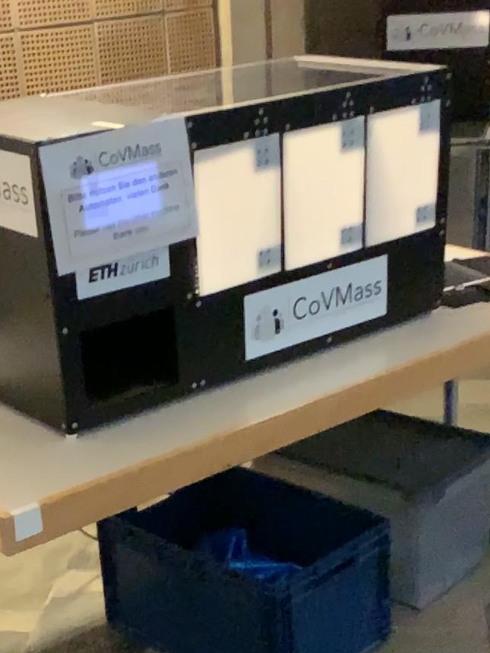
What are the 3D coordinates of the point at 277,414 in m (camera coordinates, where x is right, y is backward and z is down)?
(0.06, -2.25, 0.16)

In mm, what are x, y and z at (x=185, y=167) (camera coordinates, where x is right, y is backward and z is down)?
(-106, -2203, -280)

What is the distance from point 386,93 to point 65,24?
118 centimetres

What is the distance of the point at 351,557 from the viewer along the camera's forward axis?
105 inches

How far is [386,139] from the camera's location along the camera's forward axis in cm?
251

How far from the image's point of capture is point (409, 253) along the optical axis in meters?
2.64

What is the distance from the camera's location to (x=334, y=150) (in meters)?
2.43

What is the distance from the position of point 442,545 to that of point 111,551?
0.81 metres

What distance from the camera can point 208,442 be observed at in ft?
6.99

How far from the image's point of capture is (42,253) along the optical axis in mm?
2046

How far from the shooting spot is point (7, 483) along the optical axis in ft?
6.40

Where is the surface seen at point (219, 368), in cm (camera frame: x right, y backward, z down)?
(-5, -234, 8)

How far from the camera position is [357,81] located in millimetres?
2503

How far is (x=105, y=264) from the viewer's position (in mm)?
2101
